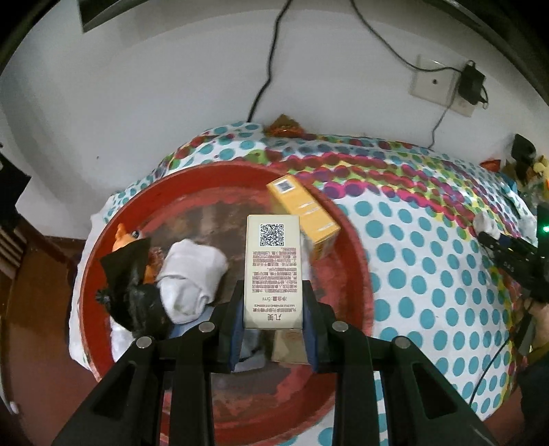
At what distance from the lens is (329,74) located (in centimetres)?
26.5

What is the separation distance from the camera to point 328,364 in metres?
0.063

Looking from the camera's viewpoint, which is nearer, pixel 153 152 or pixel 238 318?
pixel 238 318

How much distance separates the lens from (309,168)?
0.308 metres

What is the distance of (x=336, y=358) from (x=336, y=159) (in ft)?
1.007

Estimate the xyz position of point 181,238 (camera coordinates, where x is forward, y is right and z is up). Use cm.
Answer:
(24.9, -11.6, -0.7)

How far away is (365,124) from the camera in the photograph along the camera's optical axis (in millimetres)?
337

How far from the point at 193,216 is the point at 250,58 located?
0.267 metres

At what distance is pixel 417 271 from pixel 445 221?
117mm

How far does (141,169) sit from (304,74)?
0.449 metres

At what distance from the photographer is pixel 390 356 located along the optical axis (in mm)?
61

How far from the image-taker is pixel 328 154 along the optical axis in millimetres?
323

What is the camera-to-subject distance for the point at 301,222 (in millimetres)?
192

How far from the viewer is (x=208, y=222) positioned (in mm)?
261

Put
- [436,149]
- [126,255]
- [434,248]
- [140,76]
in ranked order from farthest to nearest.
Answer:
[436,149] > [140,76] > [434,248] > [126,255]

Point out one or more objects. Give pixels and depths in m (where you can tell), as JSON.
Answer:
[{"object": "rolled white sock", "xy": [192, 278], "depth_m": 0.174}, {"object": "red round tray", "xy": [360, 274], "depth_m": 0.180}, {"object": "QR code", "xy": [271, 235], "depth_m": 0.111}, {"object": "yellow box", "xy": [304, 213]}]

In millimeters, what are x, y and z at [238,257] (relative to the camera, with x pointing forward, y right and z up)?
(233, -39, -27)

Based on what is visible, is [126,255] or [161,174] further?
[161,174]
